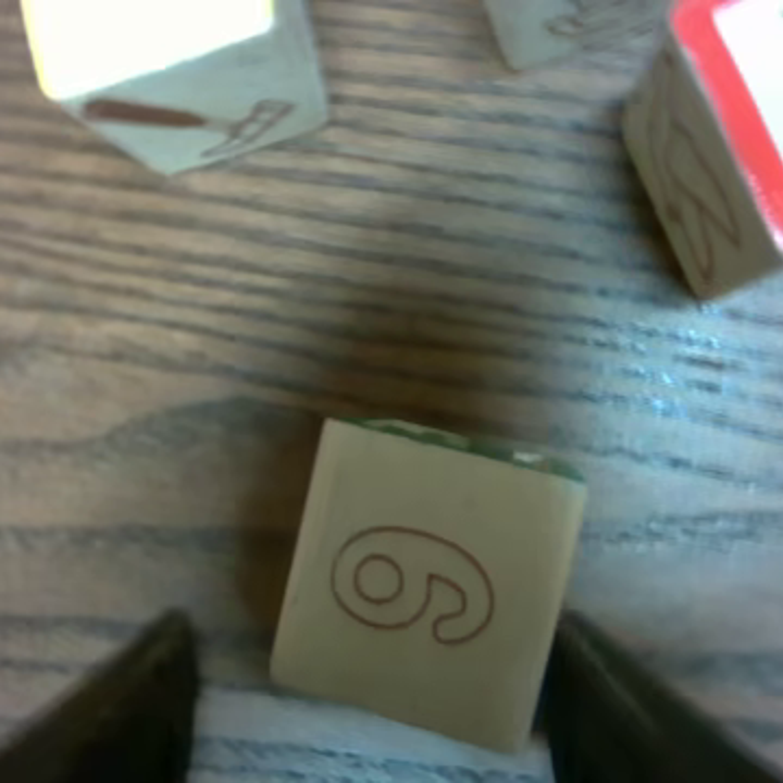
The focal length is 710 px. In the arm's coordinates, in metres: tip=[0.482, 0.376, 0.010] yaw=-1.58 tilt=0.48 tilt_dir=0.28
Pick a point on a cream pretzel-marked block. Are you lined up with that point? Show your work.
Cream pretzel-marked block: at (188, 75)
Where the gripper would land: (366, 647)
Gap right in the image ≈ -0.020 m
Gap up in the image ≈ 0.072 m
Image right, in the arm's axes = (cos(yaw), sin(yaw)) = (cos(-1.58), sin(-1.58)) = (-0.009, -1.000)
Image up, in the arm's axes = (-sin(yaw), cos(yaw)) = (1.000, -0.009)
Move = gap right × image right + gap up × image up = -0.020 × (-0.009, -1.000) + 0.072 × (1.000, -0.009) = (0.072, 0.019) m
Goal = tip + move = (0.482, 0.376) + (0.072, 0.019) = (0.554, 0.395) m
Length of the move = √(0.072² + 0.019²) = 0.074 m
Lined up (within 0.02 m)? 0.074 ≥ 0.02, so no
